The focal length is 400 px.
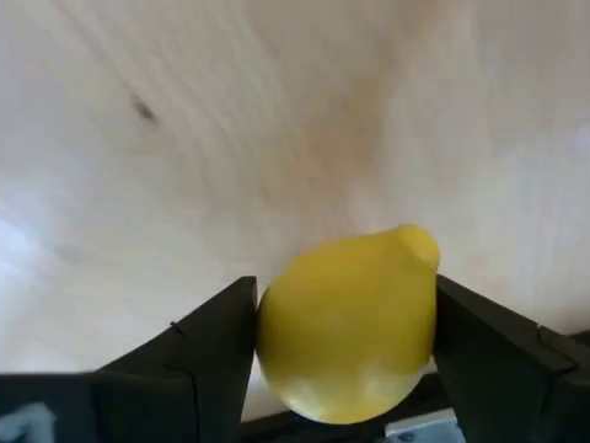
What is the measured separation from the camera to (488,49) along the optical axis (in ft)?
0.34

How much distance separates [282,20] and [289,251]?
83 mm

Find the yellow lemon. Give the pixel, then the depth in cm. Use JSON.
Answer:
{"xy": [350, 323], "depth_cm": 9.0}

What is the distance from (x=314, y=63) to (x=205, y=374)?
0.08 meters

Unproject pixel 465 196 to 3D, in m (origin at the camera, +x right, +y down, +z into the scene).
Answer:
(0.060, -0.009, 0.140)

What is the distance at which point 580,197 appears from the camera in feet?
0.48

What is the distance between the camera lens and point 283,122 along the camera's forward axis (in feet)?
0.37

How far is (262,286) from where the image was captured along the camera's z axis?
0.17m

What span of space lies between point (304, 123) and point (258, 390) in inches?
6.93

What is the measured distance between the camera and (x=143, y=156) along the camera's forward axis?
0.12 meters

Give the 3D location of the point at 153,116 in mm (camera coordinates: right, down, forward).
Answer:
(-38, -28, 109)

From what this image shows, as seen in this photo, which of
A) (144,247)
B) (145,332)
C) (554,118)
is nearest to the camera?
(554,118)

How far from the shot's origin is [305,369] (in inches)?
3.68

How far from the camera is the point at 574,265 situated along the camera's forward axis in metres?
0.18

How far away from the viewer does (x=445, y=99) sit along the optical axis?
0.11 m

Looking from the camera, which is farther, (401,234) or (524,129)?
(524,129)

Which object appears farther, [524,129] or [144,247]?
[144,247]

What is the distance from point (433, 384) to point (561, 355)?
0.569 ft
